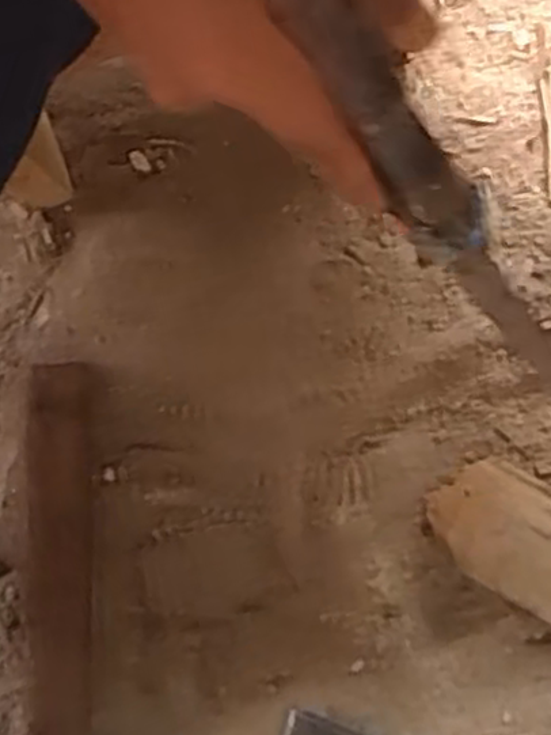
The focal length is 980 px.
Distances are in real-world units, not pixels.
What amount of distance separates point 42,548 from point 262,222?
7.60 inches

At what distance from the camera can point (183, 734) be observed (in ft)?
1.76

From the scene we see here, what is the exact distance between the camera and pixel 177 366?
51.6 centimetres

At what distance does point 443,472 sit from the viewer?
0.52 m

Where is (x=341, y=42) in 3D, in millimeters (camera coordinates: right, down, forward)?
(16, -80, 233)

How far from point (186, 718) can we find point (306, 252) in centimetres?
24.1

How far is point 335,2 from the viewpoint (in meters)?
0.23

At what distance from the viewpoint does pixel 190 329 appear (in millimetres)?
516

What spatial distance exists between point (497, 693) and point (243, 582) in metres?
0.14

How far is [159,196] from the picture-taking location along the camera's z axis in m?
0.52

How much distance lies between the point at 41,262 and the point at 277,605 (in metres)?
0.22

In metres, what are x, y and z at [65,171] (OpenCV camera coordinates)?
(-0.113, -0.105, 0.525)

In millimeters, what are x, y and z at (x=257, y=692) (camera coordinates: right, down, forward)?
(-8, 160, 534)

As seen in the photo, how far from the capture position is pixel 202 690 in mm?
536

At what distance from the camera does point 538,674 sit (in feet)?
1.70

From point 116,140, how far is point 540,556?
0.999 feet

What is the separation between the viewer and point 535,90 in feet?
1.69

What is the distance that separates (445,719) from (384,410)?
15.2 centimetres
